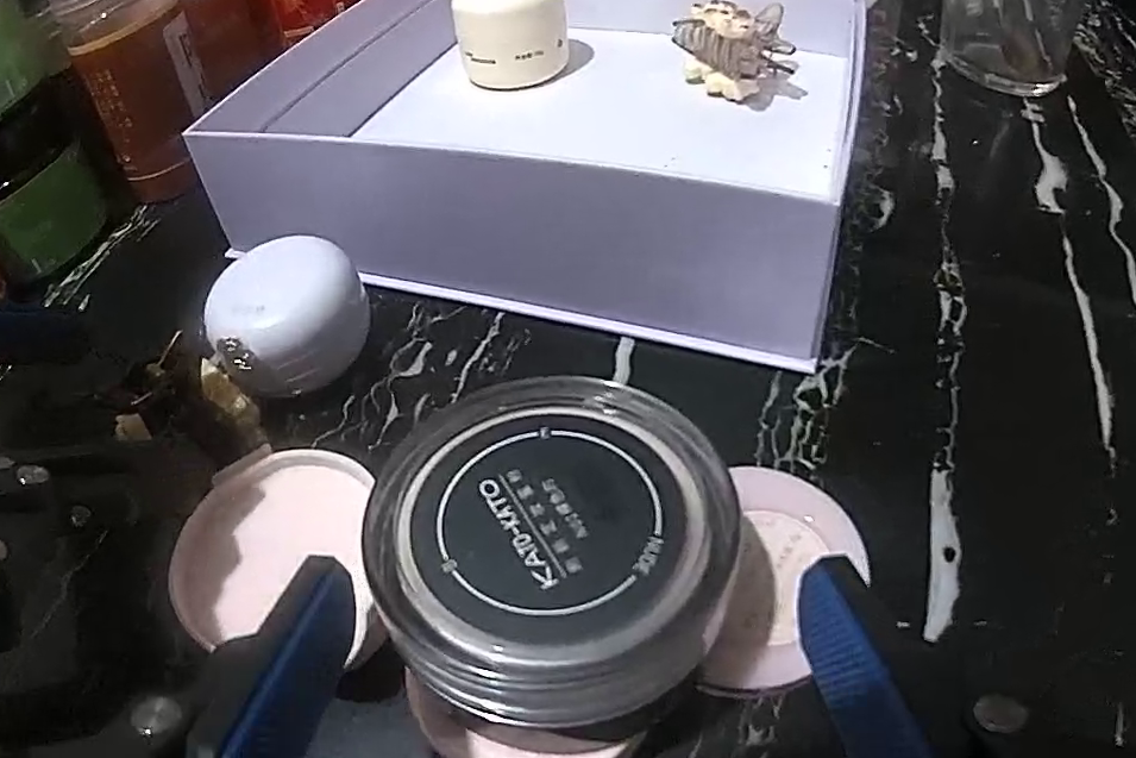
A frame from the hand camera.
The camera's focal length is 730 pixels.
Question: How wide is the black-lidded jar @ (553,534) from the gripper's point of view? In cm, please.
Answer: 6.4 cm

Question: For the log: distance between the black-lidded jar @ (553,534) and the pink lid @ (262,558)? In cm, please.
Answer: 8.3 cm

